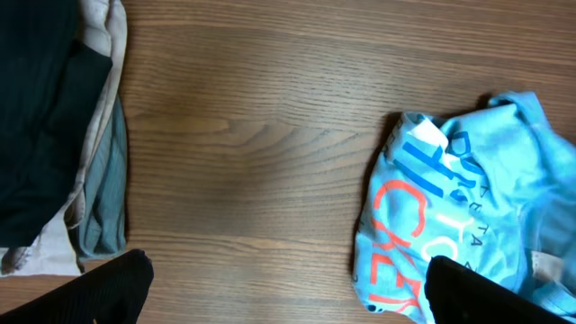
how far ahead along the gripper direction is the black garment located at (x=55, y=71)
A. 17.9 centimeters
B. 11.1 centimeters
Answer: B
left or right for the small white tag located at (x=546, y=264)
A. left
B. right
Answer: B
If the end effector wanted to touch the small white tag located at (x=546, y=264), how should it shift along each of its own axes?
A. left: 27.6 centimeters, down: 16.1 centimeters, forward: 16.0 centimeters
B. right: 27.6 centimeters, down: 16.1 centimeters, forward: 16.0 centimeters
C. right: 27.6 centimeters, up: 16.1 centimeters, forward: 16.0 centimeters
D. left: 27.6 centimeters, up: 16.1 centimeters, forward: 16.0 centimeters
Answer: B
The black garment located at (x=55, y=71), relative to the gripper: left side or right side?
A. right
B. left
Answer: B
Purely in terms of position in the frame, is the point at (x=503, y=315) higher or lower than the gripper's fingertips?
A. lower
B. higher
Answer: A
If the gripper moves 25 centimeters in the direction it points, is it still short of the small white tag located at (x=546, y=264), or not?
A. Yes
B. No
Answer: B
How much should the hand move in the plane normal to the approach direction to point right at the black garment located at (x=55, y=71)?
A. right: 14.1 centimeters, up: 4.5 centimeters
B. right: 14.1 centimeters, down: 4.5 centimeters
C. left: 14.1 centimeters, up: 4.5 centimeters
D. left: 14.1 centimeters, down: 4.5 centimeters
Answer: C
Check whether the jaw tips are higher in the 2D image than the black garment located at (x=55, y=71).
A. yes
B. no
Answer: B
